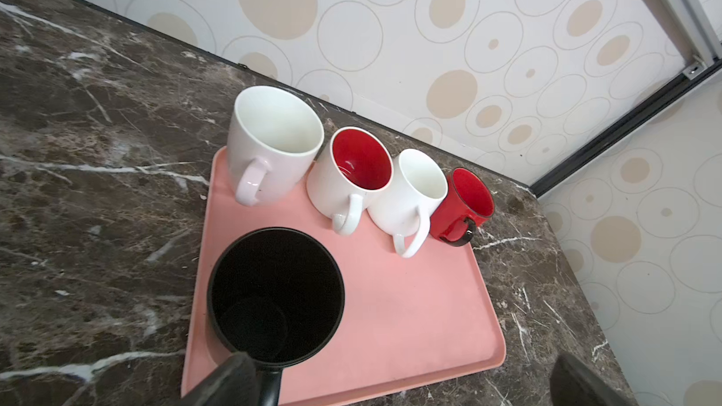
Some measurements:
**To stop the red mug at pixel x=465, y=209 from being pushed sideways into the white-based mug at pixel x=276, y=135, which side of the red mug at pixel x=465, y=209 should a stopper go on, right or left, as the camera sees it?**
left

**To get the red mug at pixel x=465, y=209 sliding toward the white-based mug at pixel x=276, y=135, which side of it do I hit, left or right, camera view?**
right

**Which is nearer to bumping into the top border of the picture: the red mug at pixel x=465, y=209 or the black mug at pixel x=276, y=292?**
the red mug

